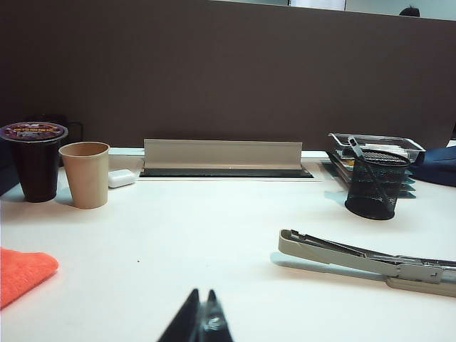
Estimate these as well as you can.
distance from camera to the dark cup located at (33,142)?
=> 47.4 cm
